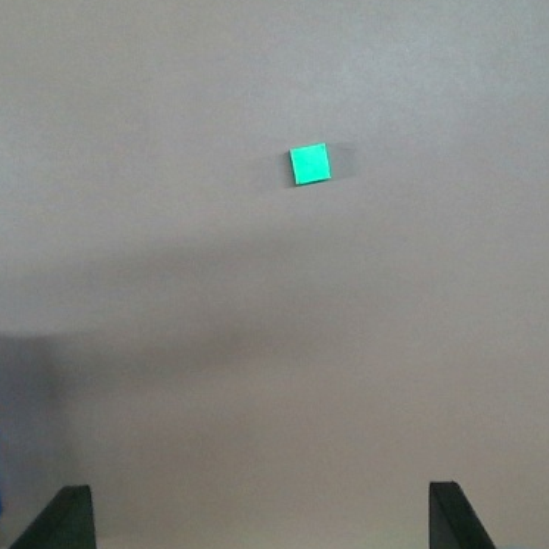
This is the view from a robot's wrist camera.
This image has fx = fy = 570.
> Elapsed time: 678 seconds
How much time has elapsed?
678 seconds.
> Do I correct left or right to get aligned with the green cube at (311, 162)? Tell me briefly.
Going by the photo, right.
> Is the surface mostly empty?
Yes, mostly empty.
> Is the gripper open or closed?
It's open.
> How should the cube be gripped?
Gently, by two opposite sides.
> How much further along its pointing direction must the tool tip go to reach the level of the green cube at (311, 162)? A rough figure will do. Answer in a sentence.
It's 43 cm.
